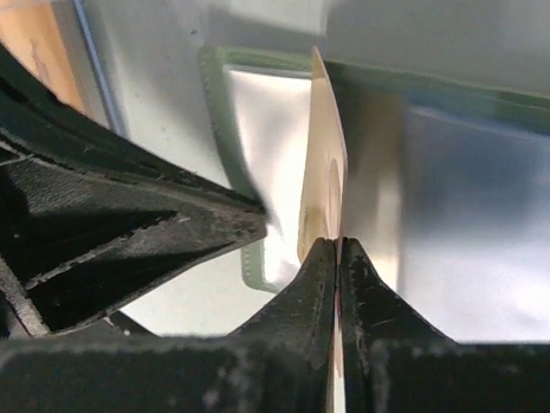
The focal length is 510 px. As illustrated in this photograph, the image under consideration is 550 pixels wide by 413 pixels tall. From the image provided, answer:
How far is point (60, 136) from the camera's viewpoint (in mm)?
156

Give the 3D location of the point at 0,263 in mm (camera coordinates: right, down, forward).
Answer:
(-77, 16, 156)

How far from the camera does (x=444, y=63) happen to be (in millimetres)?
121

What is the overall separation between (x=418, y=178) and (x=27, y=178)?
11.3 centimetres

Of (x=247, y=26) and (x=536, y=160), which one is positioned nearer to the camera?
(x=536, y=160)

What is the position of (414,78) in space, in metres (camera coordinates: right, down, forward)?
(0.036, -0.033, 0.128)

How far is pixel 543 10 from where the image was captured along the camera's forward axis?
99 mm

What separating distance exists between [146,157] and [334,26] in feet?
0.25

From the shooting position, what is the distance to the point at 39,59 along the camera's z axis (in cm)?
24.2

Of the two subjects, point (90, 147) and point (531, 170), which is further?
point (90, 147)

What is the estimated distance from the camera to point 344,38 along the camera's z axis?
138 mm

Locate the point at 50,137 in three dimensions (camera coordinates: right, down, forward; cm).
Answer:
(-6.3, -2.0, 15.3)

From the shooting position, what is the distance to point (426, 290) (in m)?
0.16

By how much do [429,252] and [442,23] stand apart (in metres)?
0.07

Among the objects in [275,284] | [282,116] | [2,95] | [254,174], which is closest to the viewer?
[2,95]

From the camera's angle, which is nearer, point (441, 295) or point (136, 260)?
point (441, 295)

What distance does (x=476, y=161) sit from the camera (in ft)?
0.41

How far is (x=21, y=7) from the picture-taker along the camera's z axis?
22.7cm

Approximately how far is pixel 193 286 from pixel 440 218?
0.548 feet

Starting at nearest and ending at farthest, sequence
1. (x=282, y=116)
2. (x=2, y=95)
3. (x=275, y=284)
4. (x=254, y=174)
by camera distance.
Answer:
1. (x=2, y=95)
2. (x=282, y=116)
3. (x=254, y=174)
4. (x=275, y=284)

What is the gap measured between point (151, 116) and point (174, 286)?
0.351 feet

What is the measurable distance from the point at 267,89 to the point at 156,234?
62mm

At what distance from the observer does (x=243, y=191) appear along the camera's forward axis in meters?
0.20
